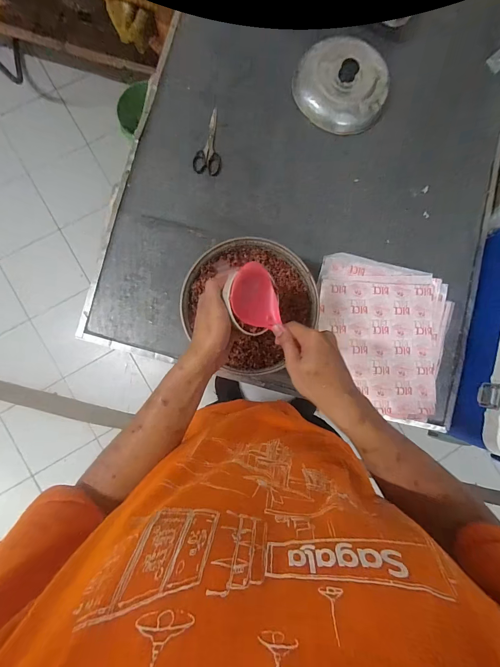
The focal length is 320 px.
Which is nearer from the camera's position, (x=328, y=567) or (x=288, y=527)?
(x=328, y=567)

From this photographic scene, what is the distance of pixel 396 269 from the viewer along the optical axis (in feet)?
2.257

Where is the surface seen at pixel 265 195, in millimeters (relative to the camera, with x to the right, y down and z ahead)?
(33, -296, 689)

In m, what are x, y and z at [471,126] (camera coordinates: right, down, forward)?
(0.502, -0.467, 0.723)

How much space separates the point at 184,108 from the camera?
2.235 feet

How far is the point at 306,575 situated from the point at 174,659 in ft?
0.280

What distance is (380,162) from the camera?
27.73 inches

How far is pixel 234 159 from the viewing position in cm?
68.2

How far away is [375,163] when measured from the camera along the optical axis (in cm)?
70.4

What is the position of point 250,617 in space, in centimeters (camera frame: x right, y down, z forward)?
(0.0, 15.8, 17.7)

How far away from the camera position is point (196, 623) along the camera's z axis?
0.174m

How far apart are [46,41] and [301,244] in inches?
55.84

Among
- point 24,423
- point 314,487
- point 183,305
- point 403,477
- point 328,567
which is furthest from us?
point 24,423

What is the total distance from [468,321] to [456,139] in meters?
0.413

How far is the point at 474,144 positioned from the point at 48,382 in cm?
161.0

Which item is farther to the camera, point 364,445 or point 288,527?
point 364,445

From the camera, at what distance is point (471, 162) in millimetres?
726

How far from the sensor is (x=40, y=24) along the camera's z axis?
120.3 cm

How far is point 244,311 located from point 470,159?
27.62 inches

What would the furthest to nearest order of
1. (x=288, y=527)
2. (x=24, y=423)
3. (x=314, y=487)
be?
(x=24, y=423) → (x=314, y=487) → (x=288, y=527)

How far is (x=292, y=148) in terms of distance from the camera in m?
0.694

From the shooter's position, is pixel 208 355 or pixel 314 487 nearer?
pixel 314 487

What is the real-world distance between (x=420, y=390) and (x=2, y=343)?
1.583 metres
